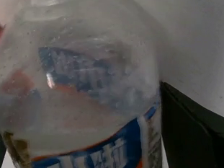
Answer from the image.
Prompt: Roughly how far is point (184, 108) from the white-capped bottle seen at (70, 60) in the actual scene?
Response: roughly 4.7 centimetres

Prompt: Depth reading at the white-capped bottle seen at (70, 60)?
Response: Somewhere near 9.8 centimetres.

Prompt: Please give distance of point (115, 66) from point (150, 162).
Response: It's about 4.1 centimetres.

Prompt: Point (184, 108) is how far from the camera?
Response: It's 11.0 centimetres away.

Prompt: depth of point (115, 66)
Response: About 10.2 centimetres from the camera.

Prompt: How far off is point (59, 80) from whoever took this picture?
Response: The camera is 9.6 centimetres from point (59, 80).

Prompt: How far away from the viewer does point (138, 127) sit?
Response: Close to 10.4 centimetres.

